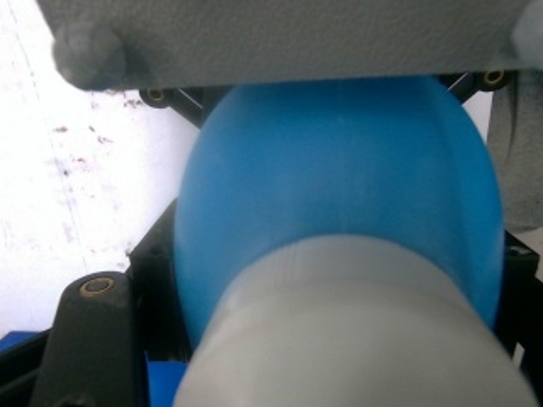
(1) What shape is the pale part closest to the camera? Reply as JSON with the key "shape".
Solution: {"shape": "cylindrical"}
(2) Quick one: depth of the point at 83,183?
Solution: 274 mm
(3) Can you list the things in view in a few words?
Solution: Blue rounded object, pale cylindrical part, black gripper parts, grey textured piece, whitish surface
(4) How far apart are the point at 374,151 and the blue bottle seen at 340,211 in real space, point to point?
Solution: 14 mm
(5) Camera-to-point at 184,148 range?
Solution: 255 mm
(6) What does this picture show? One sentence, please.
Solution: A close-up from a gripper's camera shows a smooth blue object with a pale grey-white cylindrical part in front, between black gripper parts and above a scuffed whitish surface.
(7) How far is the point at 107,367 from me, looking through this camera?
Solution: 63 mm
